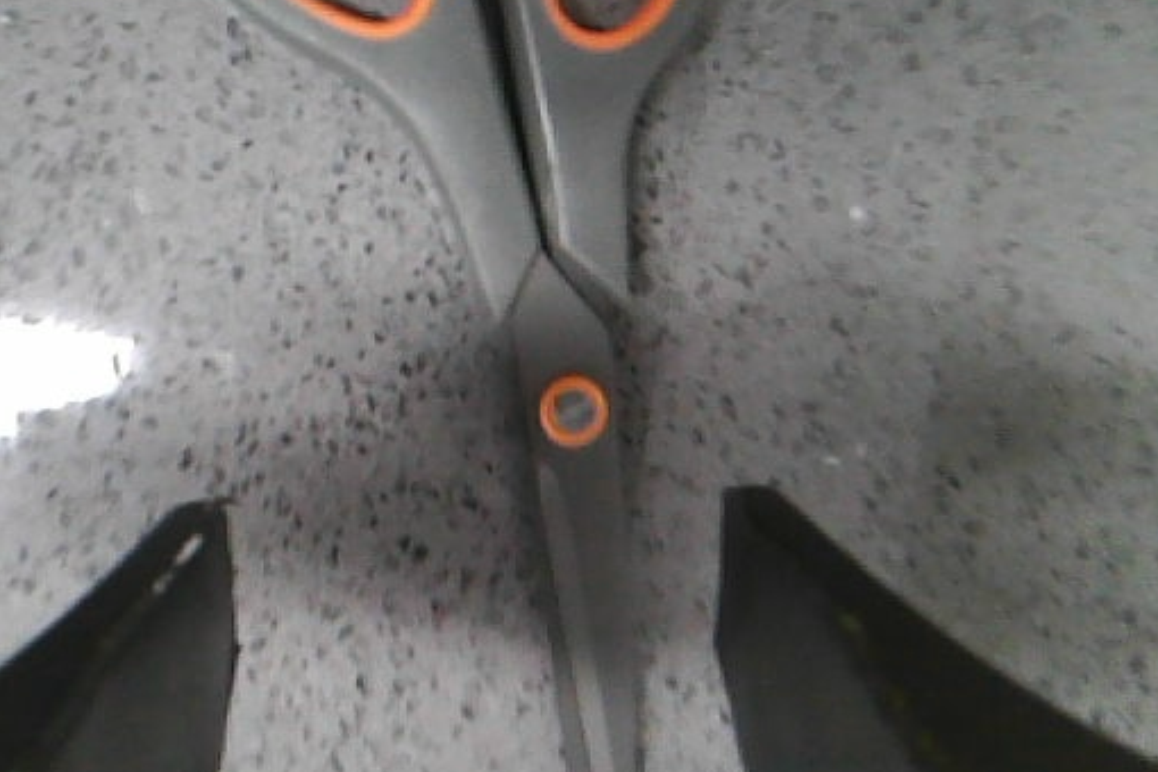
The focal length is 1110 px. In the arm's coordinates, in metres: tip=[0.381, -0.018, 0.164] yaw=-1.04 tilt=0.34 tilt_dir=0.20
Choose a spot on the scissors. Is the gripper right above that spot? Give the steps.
Scissors: pixel (550, 82)
Where the gripper would land: (435, 457)
Error right in the picture ~ 0.019 m
Error up in the picture ~ 0.058 m
Picture right, in the arm's axes = (cos(yaw), sin(yaw)) = (cos(-1.04), sin(-1.04)) = (0.506, -0.862)
Picture up, in the arm's axes = (-sin(yaw), cos(yaw)) = (0.862, 0.506)
Move = error right * picture right + error up * picture up = 0.019 * (0.506, -0.862) + 0.058 * (0.862, 0.506) = (0.060, 0.013) m
New position = tip + move = (0.381, -0.018) + (0.060, 0.013) = (0.441, -0.005) m
Distance to move = sqrt(0.060**2 + 0.013**2) = 0.061 m
Lined up (within 0.02 m)? 0.061 >= 0.02, so no
